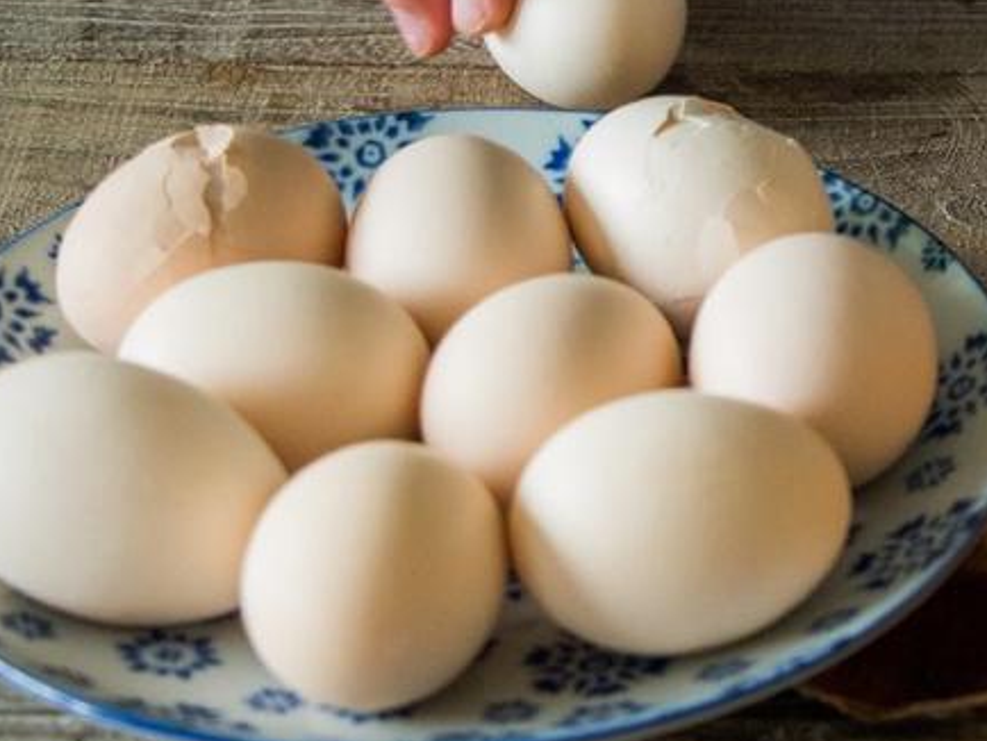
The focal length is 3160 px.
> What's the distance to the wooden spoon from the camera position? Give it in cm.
57.6
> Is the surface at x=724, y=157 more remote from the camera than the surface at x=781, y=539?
Yep.
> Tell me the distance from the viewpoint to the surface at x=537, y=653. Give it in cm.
55.0
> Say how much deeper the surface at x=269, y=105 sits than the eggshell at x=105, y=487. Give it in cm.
21.4
